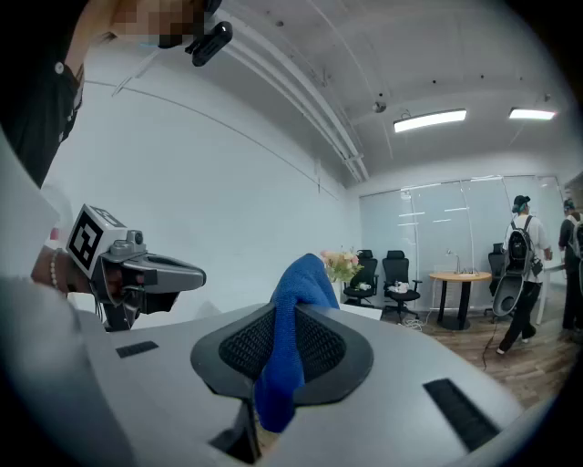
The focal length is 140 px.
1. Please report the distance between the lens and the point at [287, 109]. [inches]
66.0
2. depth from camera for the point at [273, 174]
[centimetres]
137.7
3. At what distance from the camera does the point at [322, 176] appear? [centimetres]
222.8
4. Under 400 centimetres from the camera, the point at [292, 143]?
Yes
